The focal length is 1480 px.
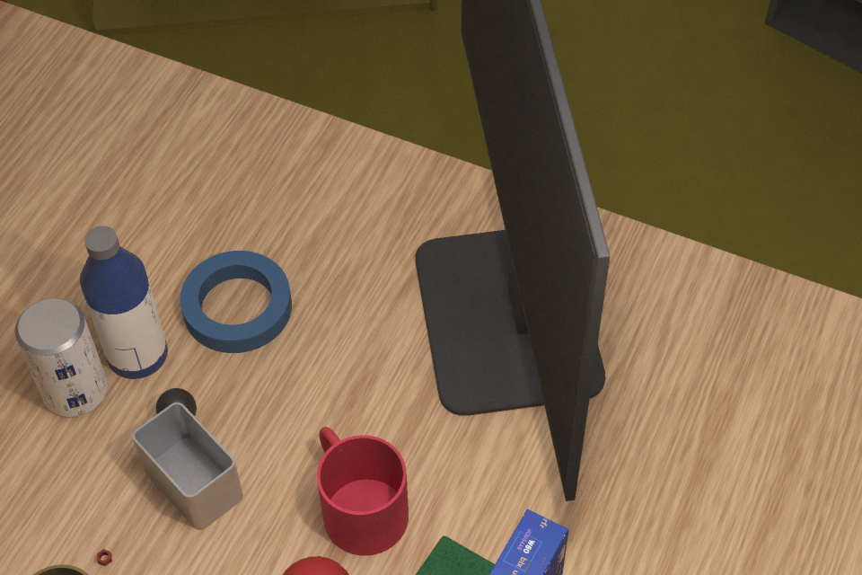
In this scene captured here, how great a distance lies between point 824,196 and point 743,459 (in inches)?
49.70

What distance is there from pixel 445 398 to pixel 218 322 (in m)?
0.258

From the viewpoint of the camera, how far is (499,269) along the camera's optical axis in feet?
5.155

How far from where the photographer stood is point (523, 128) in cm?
123.5

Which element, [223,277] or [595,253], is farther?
[223,277]

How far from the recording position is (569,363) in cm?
115.4

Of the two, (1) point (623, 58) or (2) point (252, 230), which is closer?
(2) point (252, 230)

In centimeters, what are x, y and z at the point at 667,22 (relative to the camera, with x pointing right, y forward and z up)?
(45.6, 285.4, 51.0)

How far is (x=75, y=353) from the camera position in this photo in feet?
4.607

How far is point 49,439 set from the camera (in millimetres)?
1469

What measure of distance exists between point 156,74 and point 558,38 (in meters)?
1.240

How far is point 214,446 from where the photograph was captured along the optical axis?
55.30 inches

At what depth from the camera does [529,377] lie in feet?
4.896

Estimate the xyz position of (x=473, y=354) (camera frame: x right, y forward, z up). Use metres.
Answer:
(0.043, 1.509, -0.068)

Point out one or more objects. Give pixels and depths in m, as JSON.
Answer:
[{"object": "bottle", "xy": [122, 306], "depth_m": 1.407}, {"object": "bin", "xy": [189, 465], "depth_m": 1.447}]

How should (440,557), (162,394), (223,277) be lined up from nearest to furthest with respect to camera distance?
(440,557), (162,394), (223,277)

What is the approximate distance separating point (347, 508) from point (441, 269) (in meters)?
0.292

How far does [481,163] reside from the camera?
2.656 m
